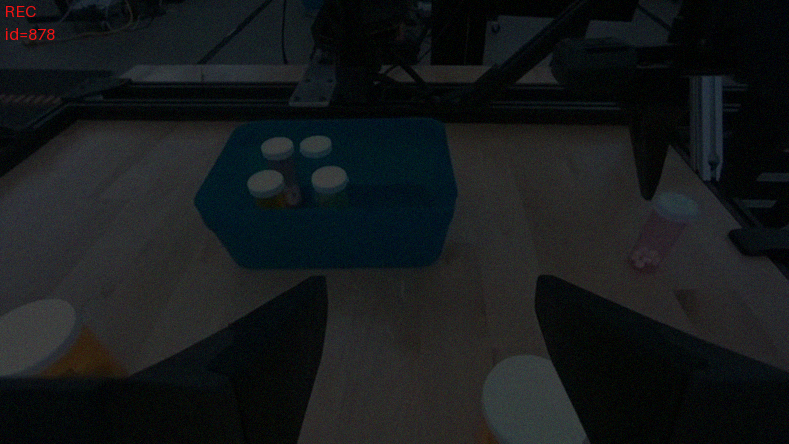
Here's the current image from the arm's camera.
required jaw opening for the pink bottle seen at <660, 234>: 2.4 centimetres
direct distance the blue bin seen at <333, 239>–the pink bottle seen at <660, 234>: 23.6 centimetres
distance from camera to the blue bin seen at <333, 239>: 29.0 centimetres
